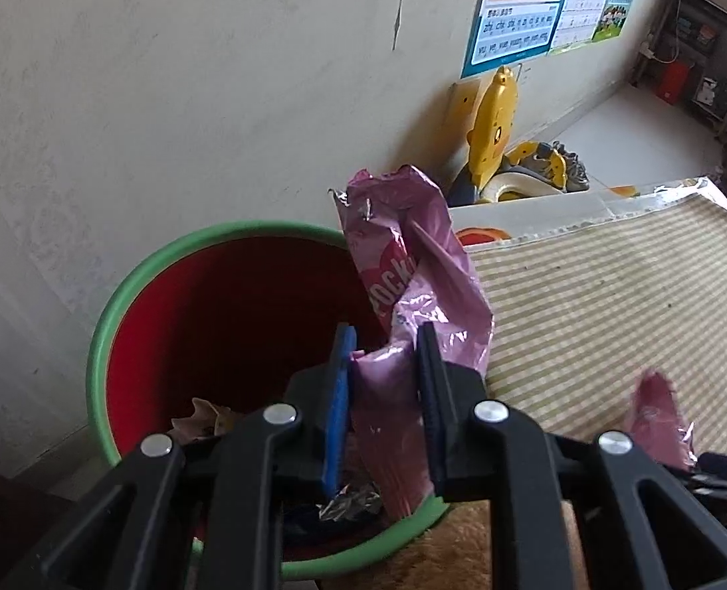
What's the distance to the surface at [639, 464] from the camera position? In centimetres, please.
Roughly 6.0 cm from the viewpoint.

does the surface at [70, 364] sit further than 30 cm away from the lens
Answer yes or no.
yes

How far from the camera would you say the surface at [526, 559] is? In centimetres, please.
Looks like 4.7 cm.

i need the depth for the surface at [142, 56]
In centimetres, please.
The surface at [142, 56] sits about 27.5 cm away.

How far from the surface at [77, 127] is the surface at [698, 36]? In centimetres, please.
Just about 287.8 cm.

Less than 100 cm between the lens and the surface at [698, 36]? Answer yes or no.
no

